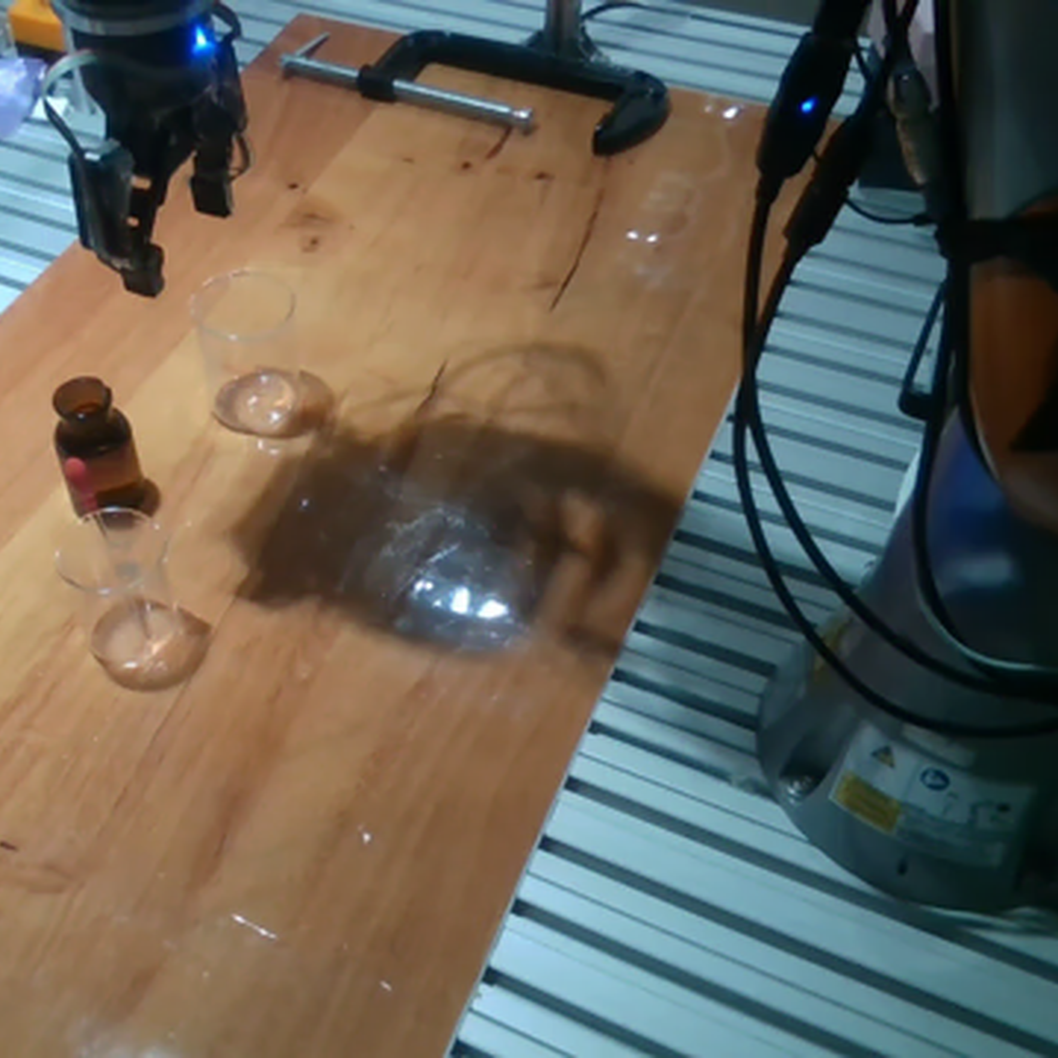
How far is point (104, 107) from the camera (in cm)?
72.6
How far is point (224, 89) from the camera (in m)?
0.804
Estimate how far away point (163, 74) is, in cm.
70.6
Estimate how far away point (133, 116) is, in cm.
72.2
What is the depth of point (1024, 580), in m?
0.540
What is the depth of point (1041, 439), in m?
0.491
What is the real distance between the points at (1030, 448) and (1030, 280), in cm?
6.2
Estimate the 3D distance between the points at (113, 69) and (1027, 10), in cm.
43.8
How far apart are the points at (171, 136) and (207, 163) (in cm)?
8.5
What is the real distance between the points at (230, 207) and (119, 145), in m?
0.128
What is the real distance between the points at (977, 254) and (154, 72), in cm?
41.5
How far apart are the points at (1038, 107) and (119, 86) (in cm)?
44.5
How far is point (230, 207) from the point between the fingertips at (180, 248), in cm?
4.5
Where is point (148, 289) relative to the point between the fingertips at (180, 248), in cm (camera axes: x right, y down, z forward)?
-1.5, 3.1, -3.5
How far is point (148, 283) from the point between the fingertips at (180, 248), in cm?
5.0
